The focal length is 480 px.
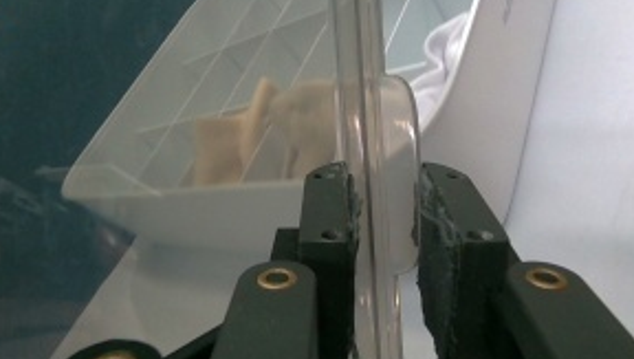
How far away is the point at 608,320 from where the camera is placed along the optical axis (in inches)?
2.34

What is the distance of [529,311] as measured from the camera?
0.062 m

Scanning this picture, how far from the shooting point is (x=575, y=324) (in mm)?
59

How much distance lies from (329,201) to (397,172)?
2.2 cm

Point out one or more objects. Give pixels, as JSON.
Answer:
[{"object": "lid", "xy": [97, 80]}]

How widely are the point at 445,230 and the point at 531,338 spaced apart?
0.082 ft

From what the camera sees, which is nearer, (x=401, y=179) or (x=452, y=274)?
(x=452, y=274)

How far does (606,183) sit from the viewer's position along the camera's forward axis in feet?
0.598

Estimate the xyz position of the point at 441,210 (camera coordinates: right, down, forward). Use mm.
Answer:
(22, 6, 85)

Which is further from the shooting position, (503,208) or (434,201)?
(503,208)

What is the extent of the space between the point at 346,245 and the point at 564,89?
0.194 meters

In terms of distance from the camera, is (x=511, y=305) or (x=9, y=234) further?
(x=9, y=234)

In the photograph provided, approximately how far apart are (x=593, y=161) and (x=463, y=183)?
13.2cm

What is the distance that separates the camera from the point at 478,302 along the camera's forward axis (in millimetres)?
74

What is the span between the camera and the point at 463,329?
7.6 centimetres

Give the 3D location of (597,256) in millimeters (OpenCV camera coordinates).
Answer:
(102, 28, 168)

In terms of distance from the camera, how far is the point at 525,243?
190 mm

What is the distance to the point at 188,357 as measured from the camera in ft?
0.212
